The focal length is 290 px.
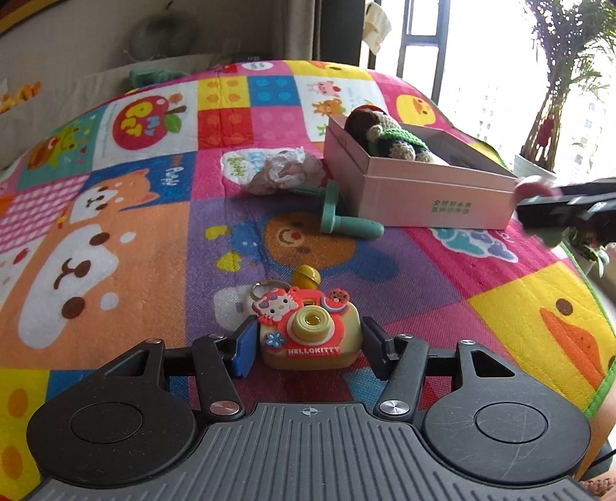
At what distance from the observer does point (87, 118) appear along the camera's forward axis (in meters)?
0.40

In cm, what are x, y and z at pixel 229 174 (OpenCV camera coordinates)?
(-10.2, -10.4, 35.3)

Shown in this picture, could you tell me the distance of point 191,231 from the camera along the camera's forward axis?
0.805ft

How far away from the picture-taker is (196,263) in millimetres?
210

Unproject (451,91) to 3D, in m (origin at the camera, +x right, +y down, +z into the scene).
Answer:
(1.389, -1.600, 2.235)

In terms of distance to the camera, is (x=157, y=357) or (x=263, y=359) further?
(x=263, y=359)

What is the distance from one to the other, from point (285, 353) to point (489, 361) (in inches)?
3.46

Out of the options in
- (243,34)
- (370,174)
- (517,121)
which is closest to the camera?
(370,174)

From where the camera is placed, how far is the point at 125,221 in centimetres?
25.1

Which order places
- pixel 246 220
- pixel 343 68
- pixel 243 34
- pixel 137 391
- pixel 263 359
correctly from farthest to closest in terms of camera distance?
pixel 243 34
pixel 343 68
pixel 246 220
pixel 263 359
pixel 137 391

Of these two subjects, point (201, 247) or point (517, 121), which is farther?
point (517, 121)

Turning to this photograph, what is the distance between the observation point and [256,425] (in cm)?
5.5

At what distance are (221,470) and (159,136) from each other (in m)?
0.52

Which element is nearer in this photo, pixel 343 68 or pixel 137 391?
pixel 137 391

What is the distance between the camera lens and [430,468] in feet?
0.13

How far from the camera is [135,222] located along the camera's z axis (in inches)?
9.83

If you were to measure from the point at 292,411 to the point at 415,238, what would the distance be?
234 millimetres

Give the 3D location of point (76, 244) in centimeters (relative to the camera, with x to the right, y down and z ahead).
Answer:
(-22.8, -1.0, 21.5)

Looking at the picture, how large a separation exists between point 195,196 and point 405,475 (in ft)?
1.03

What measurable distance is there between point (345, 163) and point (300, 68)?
16.42 inches

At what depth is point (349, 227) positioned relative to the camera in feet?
0.82

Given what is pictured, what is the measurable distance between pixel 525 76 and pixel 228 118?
95.50 inches

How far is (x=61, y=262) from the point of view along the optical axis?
0.19 meters
